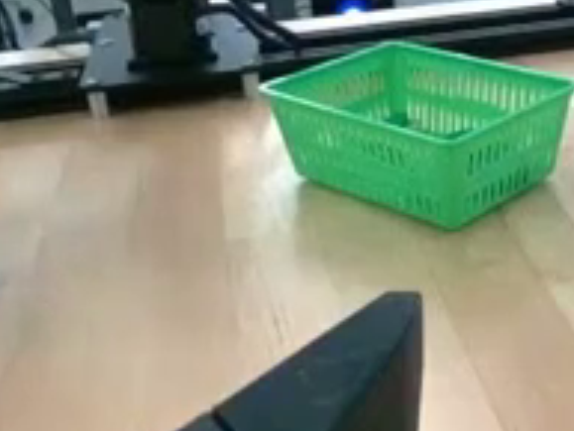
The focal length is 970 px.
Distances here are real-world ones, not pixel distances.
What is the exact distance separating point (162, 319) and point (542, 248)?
0.180 metres

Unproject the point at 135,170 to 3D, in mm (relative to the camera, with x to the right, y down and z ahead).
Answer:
(-87, -28, 625)

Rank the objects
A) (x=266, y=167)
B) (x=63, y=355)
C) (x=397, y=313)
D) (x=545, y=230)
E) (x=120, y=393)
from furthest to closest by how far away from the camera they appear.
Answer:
(x=266, y=167), (x=545, y=230), (x=63, y=355), (x=120, y=393), (x=397, y=313)

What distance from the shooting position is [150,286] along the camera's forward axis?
0.492 m

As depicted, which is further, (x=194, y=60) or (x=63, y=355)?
(x=194, y=60)

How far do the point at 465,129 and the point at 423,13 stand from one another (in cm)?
25.9

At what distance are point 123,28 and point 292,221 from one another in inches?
14.37

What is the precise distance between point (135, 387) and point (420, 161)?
172mm

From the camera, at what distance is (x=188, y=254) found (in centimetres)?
51.5

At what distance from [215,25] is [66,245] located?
32.3cm

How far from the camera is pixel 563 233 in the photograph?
47.5cm

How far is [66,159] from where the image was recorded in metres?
0.661

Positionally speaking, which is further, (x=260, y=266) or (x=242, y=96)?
(x=242, y=96)

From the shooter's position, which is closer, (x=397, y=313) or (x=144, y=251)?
(x=397, y=313)

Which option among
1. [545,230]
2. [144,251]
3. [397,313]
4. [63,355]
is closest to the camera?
[397,313]

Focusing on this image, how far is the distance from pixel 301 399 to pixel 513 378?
0.312 meters

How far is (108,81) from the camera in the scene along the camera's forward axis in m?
0.727

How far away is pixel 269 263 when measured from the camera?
0.496 m

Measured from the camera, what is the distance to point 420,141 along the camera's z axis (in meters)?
0.478

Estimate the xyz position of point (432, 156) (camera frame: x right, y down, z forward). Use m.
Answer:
(0.072, -0.029, 0.477)

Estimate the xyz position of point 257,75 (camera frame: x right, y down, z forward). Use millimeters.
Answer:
(-19, -103, 736)

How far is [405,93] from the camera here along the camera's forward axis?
2.018 ft

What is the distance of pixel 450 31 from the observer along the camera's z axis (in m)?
0.792
